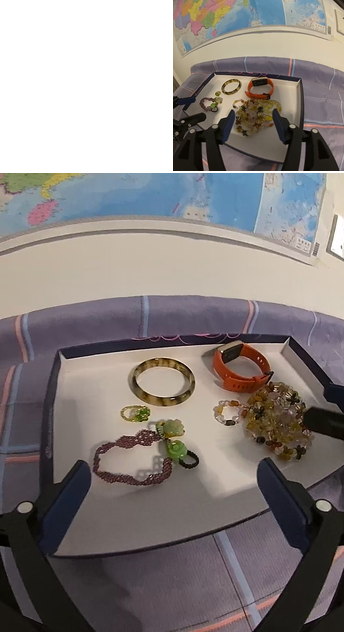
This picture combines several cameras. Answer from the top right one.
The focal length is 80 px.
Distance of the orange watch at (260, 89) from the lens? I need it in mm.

213

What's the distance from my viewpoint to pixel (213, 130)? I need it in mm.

61

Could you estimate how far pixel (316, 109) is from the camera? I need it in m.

0.144

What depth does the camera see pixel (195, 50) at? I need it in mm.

347

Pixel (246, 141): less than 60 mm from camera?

no

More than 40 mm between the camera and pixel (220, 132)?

yes

